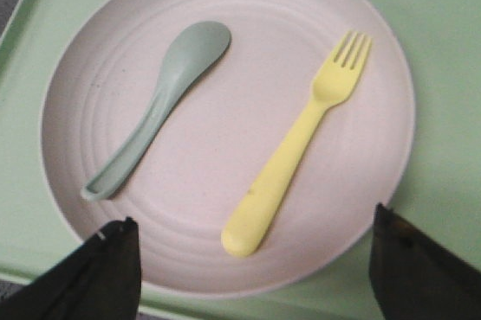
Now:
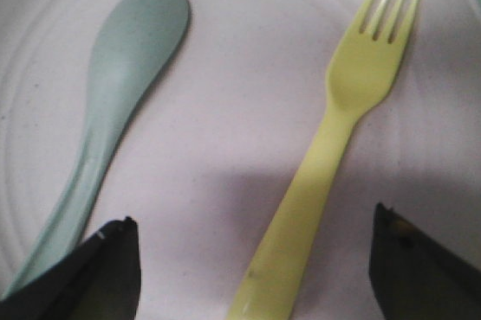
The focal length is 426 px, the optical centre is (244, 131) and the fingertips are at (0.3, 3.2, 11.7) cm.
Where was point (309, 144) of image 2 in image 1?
[296, 119]
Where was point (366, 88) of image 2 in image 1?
[334, 92]
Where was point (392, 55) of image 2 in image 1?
[352, 76]
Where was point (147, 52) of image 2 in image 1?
[200, 57]
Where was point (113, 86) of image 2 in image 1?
[176, 74]
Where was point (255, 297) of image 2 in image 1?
[250, 207]
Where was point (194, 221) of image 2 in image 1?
[215, 162]
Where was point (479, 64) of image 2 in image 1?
[401, 86]
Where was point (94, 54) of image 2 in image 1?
[165, 56]
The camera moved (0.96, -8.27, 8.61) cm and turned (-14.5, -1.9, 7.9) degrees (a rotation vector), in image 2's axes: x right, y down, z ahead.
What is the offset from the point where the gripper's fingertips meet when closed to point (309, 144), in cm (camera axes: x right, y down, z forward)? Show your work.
Same point in image 1: (296, 119)
Lens distortion: small
Corrected for the turn = (296, 119) rotated by (14.5, 1.9, -7.9) degrees = (303, -1)
Parallax in y = -1 - 144 = -145 px
Pixels from centre = -1 - 131 = -132 px
Depth = (focal length * move down - pixels from centre * move ahead) / parallax = (426 * (-8.27) - (-132) * 8.61) / (-145) = (-3523.02 - (-1136.52)) / (-145) = -2386.5 / (-145) = 16.5 cm
Right of the camera = (x - centre x) * depth / focal length = (309 - 244) * 16.5 / 426 = 2.5 cm
Down from the camera = (y - centre y) * depth / focal length = (144 - 131) * 16.5 / 426 = 0.5 cm
Offset = (right, down, depth) - fingertips = (2.5, 0.5, 16.5) - (0.3, 3.2, 11.7) = (2.2, -2.7, 4.8) cm
Is that point where the fingertips would close? no
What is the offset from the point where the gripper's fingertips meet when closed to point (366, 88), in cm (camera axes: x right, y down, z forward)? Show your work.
Same point in image 1: (334, 92)
Lens distortion: small
Corrected for the turn = (334, 92) rotated by (14.5, 1.9, -7.9) degrees = (341, -37)
Parallax in y = -37 - 88 = -125 px
Pixels from centre = -37 - 131 = -168 px
Depth = (focal length * move down - pixels from centre * move ahead) / parallax = (426 * (-8.27) - (-168) * 8.61) / (-125) = (-3523.02 - (-1446.48)) / (-125) = -2076.54 / (-125) = 16.6 cm
Right of the camera = (x - centre x) * depth / focal length = (366 - 244) * 16.6 / 426 = 4.8 cm
Down from the camera = (y - centre y) * depth / focal length = (88 - 131) * 16.6 / 426 = -1.7 cm
Offset = (right, down, depth) - fingertips = (4.8, -1.7, 16.6) - (0.3, 3.2, 11.7) = (4.5, -4.9, 4.9) cm
Is that point where the fingertips would close? no
